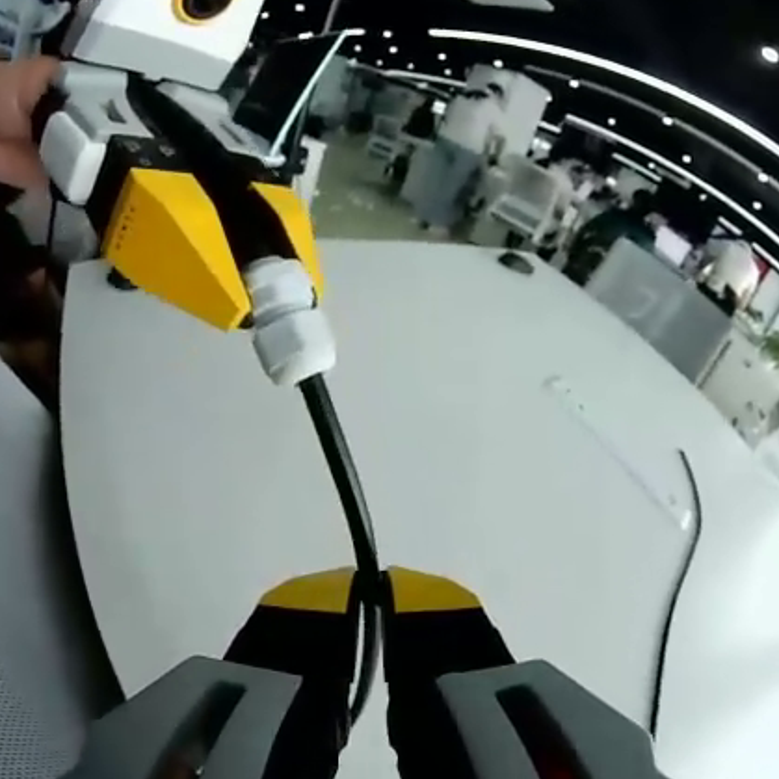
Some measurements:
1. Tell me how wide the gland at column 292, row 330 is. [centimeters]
I'd say 1.8 cm.
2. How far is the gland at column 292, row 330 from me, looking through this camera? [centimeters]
Its depth is about 9.0 cm.
